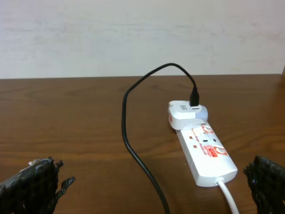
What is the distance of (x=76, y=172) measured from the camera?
0.294m

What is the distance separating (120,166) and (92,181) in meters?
0.046

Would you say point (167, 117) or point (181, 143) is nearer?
point (181, 143)

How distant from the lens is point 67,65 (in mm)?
583

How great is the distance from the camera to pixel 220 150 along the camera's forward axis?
293mm

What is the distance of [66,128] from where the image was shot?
38.7 cm

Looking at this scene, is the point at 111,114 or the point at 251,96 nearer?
the point at 111,114

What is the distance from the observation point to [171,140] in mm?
352

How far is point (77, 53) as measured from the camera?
56.6 cm

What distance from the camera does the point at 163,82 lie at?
0.571 metres

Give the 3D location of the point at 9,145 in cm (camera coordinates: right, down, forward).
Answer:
(-23.3, 6.8, 34.4)

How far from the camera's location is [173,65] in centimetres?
60.6

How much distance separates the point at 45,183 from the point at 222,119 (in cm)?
39.3

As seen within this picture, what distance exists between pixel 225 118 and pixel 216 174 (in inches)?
7.46

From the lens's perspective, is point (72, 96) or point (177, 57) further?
point (177, 57)

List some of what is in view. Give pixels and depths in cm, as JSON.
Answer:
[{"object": "socket", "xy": [206, 151], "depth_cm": 29.0}]

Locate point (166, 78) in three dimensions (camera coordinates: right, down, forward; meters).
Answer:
(0.076, -0.089, 0.598)

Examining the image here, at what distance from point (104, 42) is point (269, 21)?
495 mm
